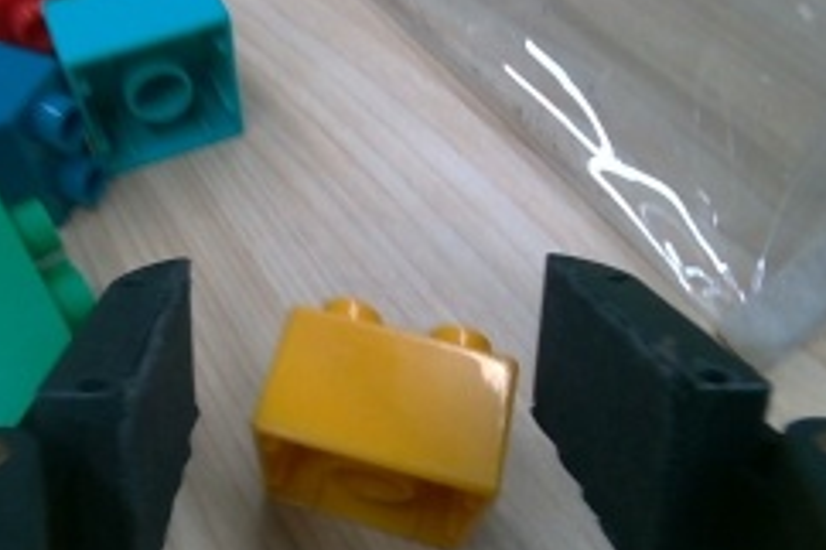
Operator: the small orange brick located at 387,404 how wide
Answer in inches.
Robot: 1.2 in
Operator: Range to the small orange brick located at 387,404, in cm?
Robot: 9.4 cm
